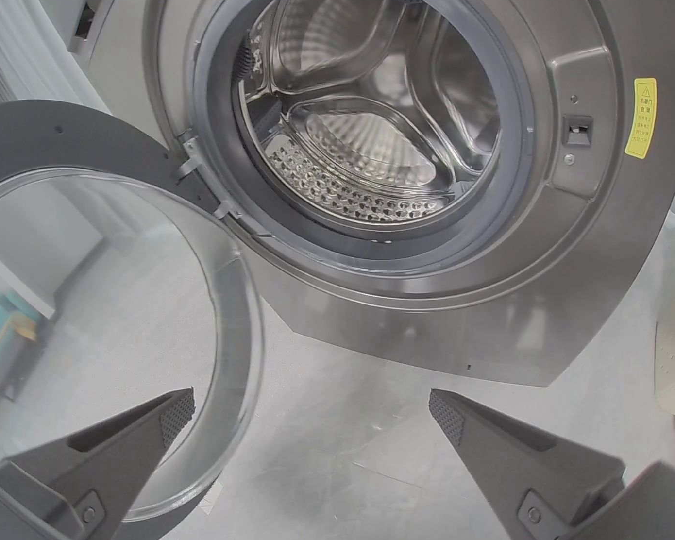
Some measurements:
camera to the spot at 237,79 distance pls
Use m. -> 0.221 metres
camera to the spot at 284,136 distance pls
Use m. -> 0.516 metres
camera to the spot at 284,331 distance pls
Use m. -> 0.700 metres
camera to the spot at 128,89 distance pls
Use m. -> 0.208 metres
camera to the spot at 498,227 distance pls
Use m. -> 0.199 metres
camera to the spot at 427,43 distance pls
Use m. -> 0.294 metres
